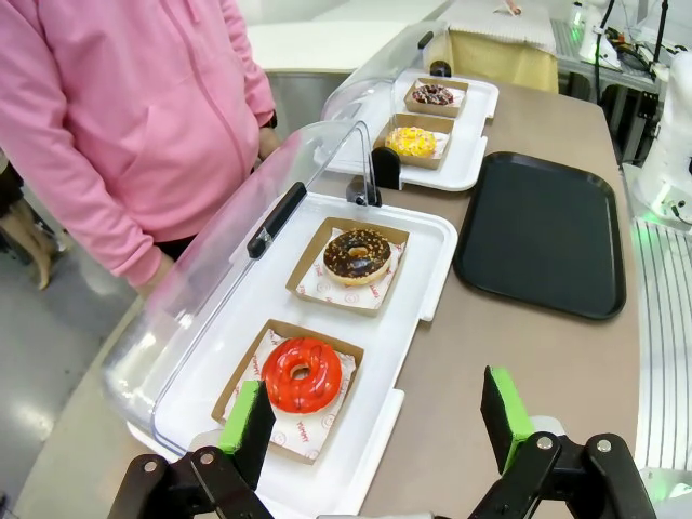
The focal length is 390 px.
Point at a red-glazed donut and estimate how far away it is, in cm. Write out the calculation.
Position in the image: (310, 394)
Edges: (262, 375), (341, 375)
Span in pixels = 341 - 262 = 79 px
Actual span ≈ 8.9 cm
Distance = focal length * actual span / span in pixels = 390 * 8.9 / 79 = 43.9 cm
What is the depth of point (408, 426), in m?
0.409
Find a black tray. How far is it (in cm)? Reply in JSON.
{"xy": [539, 238], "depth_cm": 56.4}
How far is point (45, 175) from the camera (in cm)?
38.3
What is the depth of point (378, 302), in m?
0.510
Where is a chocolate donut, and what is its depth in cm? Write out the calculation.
Position in the image: (357, 258)
Edges: (323, 257), (390, 257)
Span in pixels = 390 - 323 = 67 px
Actual span ≈ 9.2 cm
Distance = focal length * actual span / span in pixels = 390 * 9.2 / 67 = 53.6 cm
